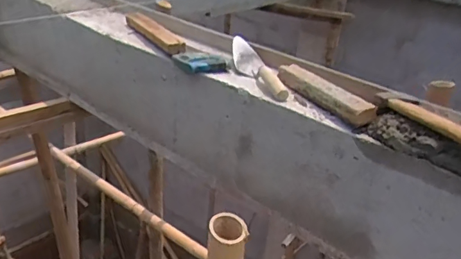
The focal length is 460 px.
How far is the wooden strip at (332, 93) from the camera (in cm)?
113.0
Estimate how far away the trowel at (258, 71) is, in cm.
124.9
